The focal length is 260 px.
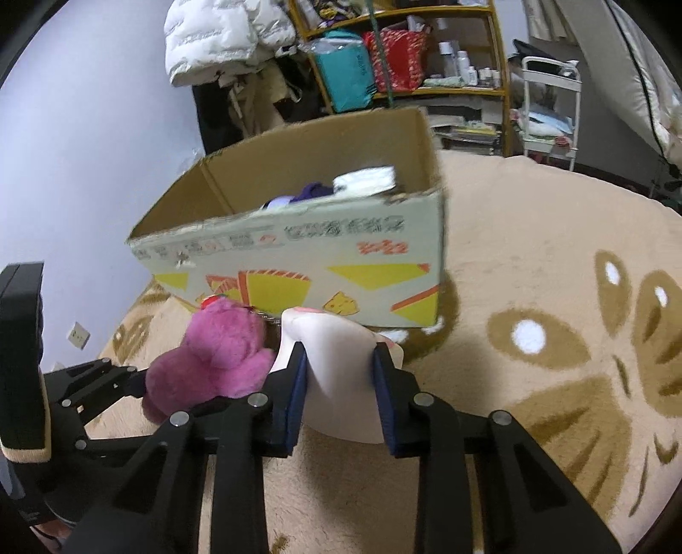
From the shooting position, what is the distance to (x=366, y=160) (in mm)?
227

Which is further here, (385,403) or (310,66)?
(310,66)

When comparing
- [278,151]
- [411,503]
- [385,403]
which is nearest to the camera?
[385,403]

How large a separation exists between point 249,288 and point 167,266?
7.5cm

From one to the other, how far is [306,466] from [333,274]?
0.410ft

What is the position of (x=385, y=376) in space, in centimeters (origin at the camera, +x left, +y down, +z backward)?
(-1.7, 3.4, -9.1)

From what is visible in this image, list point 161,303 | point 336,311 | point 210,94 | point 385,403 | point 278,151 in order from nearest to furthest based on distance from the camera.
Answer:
point 385,403, point 336,311, point 278,151, point 161,303, point 210,94

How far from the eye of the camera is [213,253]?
14.9cm

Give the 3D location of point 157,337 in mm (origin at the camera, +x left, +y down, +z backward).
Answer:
(219, 66, -256)

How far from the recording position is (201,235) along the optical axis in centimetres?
13.6

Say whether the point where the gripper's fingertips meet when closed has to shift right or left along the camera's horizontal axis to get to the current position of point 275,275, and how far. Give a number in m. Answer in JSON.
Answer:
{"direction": "left", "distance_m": 0.040}

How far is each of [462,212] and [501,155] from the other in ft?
2.806

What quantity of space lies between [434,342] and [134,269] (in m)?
1.193

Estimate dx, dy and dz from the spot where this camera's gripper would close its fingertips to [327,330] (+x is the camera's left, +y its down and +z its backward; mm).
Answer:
(6, -17, 20)

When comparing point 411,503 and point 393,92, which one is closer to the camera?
point 411,503

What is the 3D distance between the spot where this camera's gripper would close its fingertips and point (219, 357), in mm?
72

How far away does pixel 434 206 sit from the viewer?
0.327ft

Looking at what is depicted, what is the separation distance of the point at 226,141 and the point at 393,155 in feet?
2.973

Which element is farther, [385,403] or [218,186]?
[218,186]

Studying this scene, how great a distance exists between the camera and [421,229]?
0.111 metres

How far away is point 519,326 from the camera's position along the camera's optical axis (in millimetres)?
155

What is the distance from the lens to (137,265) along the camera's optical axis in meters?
0.891

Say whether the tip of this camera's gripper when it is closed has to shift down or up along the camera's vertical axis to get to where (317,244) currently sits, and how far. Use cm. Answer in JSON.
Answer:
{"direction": "up", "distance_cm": 5.5}

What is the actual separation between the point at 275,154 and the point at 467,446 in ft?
0.892

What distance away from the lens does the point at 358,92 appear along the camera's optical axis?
763 mm

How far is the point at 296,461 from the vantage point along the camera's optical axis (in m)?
0.142

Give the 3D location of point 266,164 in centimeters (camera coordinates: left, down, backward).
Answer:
(7.7, -12.5, -24.8)
